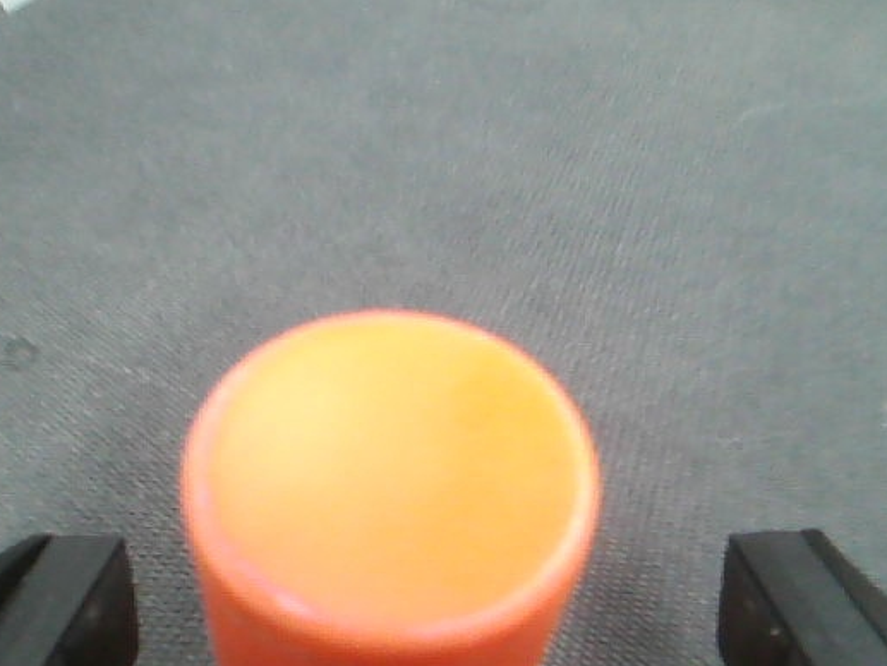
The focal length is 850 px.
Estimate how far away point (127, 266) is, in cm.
19.8
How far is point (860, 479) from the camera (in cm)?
18.1
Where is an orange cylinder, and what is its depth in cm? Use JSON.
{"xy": [390, 471], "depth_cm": 7.7}
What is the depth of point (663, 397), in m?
0.189
